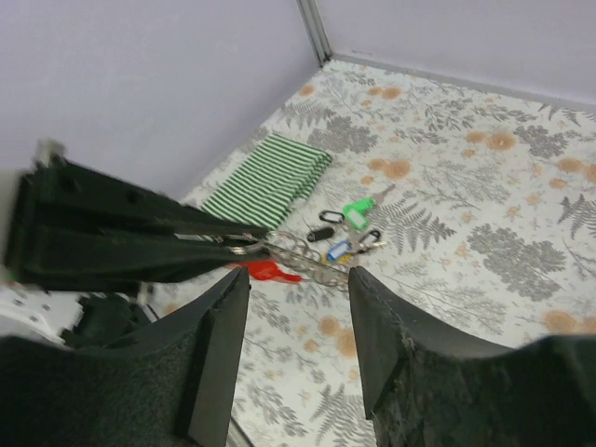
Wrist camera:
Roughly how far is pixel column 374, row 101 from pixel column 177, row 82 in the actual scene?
41.5 cm
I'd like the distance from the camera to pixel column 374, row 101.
76.8 cm
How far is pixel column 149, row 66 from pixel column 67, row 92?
15.6 cm
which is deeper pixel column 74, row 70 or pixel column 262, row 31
pixel column 262, row 31
